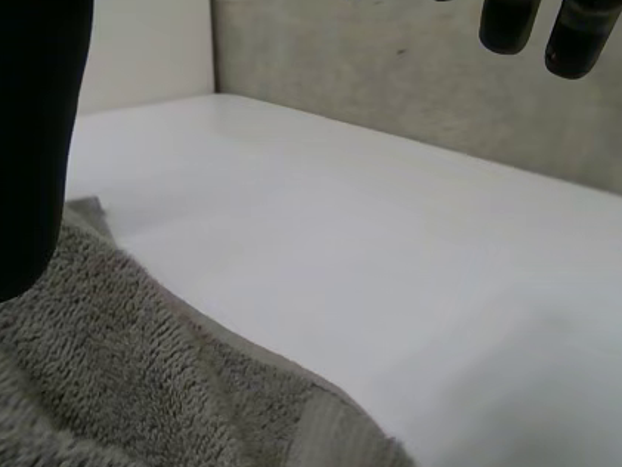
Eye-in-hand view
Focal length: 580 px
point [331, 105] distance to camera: 30.8 inches.
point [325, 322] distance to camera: 13.2 inches.
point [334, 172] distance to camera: 22.7 inches.
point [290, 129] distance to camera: 28.8 inches.
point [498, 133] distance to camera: 24.3 inches.
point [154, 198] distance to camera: 19.8 inches.
